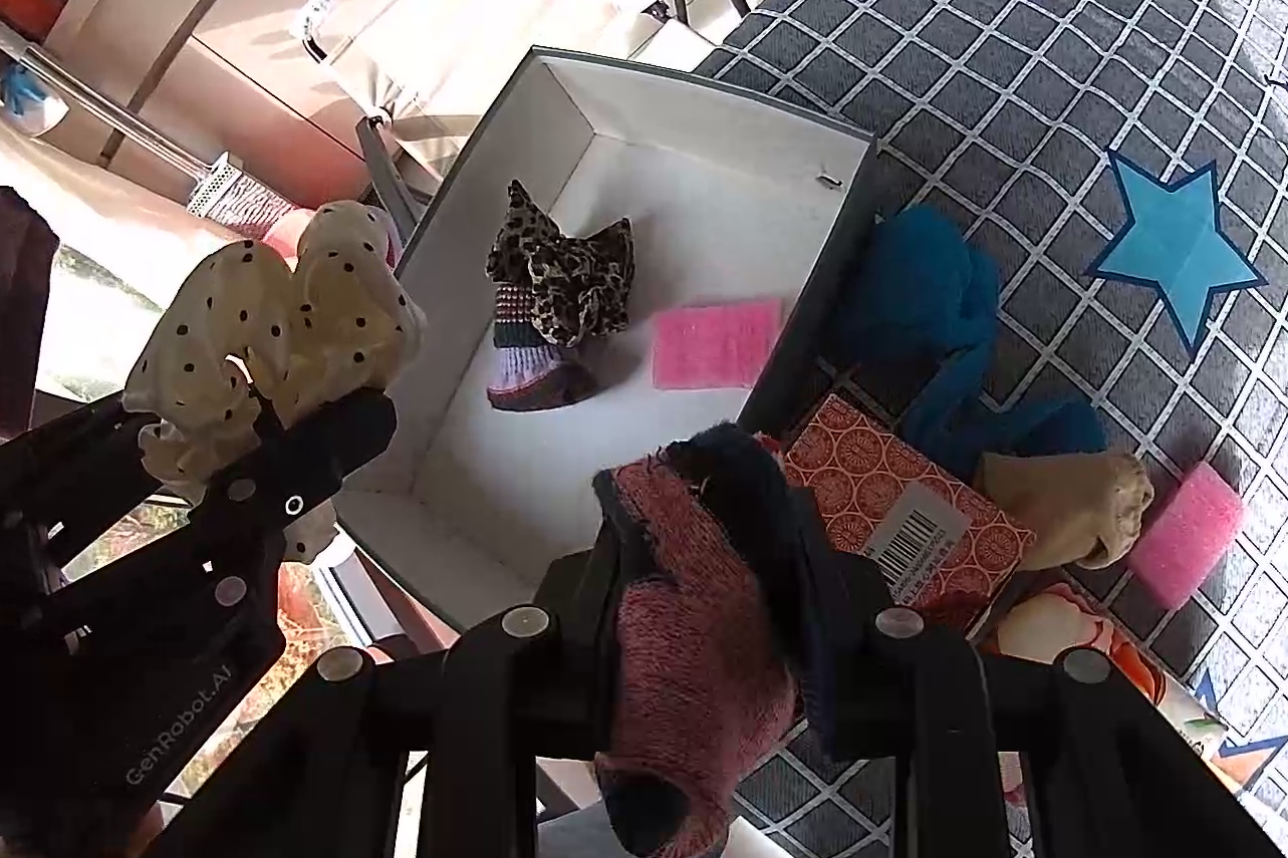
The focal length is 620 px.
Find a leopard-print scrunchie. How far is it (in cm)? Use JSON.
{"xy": [562, 273], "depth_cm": 31.0}
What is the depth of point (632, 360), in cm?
35.6
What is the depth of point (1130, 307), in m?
0.296
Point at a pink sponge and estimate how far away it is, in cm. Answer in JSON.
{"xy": [715, 343], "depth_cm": 32.9}
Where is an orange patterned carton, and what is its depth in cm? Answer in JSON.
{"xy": [909, 514], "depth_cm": 16.6}
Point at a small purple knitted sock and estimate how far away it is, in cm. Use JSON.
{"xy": [537, 378], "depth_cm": 31.4}
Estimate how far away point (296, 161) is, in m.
0.958
